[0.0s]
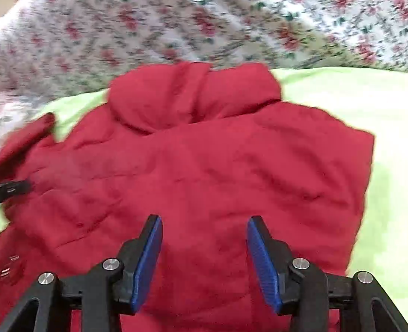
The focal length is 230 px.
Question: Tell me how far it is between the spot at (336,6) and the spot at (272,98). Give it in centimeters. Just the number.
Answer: 23.1

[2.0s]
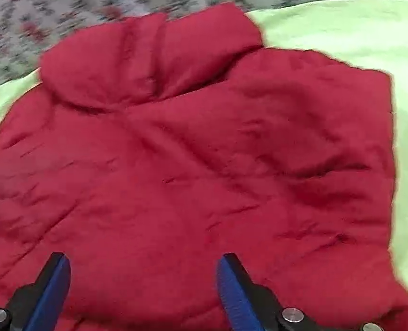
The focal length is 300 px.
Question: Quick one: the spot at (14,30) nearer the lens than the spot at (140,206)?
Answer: no

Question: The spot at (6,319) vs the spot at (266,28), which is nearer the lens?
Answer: spot at (6,319)

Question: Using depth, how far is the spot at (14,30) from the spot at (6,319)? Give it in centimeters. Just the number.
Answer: 48.5

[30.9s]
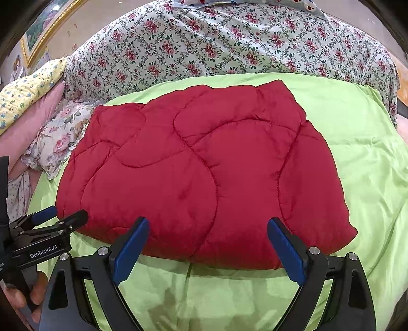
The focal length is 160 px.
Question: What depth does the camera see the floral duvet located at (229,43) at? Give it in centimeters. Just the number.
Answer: 37.9

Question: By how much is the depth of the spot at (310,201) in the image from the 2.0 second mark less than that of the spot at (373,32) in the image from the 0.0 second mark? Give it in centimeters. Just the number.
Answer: 10.5

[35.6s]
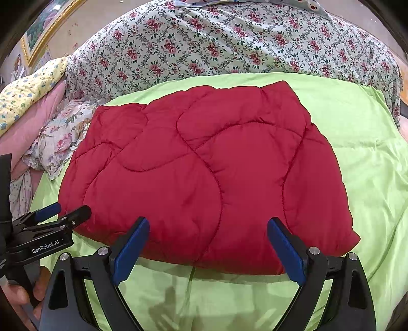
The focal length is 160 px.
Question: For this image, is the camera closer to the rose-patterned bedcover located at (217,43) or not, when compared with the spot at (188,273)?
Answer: no

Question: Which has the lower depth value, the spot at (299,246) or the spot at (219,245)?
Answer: spot at (299,246)

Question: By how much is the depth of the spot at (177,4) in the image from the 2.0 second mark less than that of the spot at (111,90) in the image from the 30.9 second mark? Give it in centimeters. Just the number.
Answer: 13.9

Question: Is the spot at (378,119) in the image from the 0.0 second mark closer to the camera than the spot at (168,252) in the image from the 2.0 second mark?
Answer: no

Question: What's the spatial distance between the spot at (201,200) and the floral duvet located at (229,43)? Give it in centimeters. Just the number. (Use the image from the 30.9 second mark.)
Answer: 51.7

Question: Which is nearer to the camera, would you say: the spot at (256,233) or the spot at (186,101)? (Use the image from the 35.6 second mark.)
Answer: spot at (256,233)

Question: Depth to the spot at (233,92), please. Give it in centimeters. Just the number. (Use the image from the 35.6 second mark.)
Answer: 23.4

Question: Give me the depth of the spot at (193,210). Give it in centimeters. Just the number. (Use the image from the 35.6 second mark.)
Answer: 14.3

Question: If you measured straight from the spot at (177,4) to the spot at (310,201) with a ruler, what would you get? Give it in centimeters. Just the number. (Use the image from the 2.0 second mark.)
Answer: 33.2

